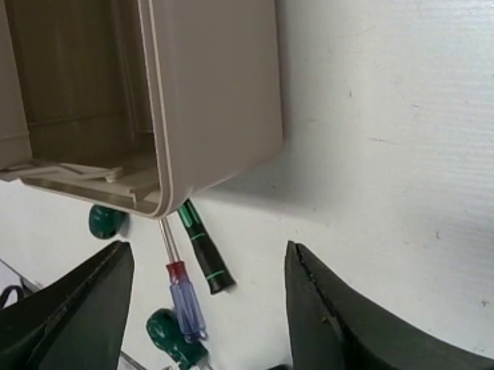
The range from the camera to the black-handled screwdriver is 16.5 inches.
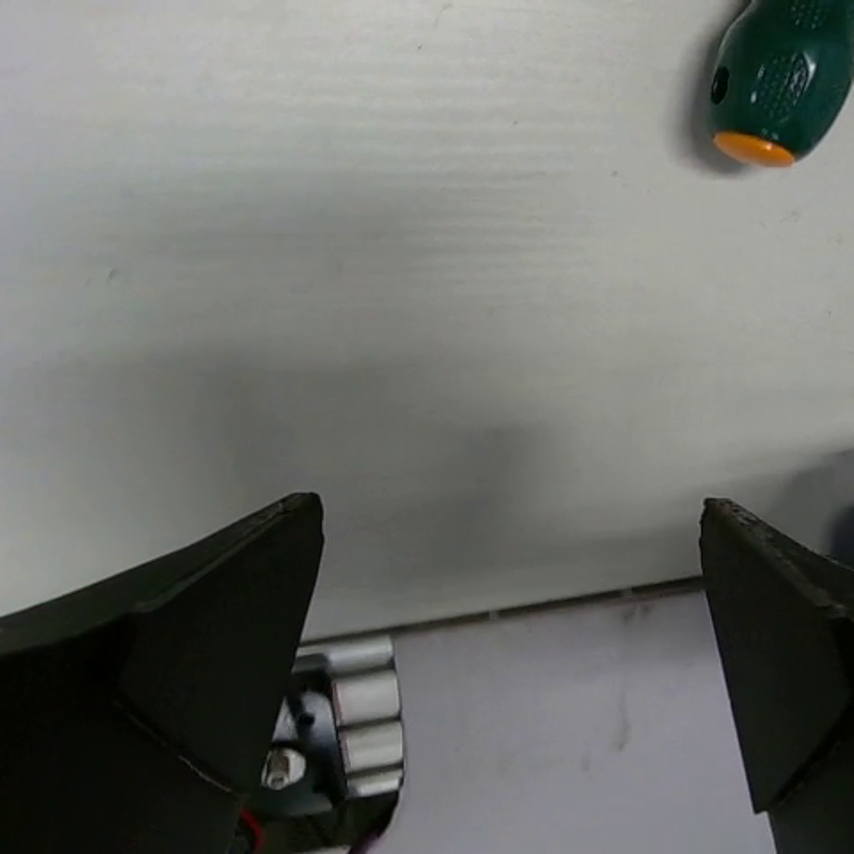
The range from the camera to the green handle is 6.5 inches.
